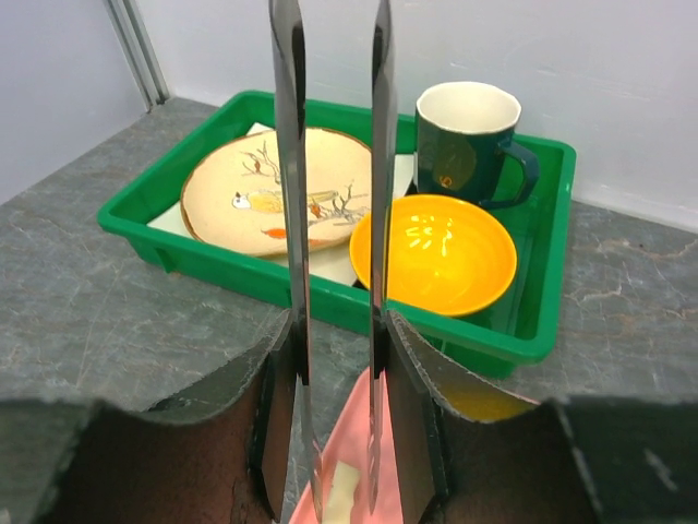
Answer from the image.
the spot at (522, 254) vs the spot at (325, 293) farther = spot at (522, 254)
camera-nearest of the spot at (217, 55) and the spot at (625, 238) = spot at (625, 238)
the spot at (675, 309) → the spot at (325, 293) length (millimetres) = 286
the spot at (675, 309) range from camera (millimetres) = 342
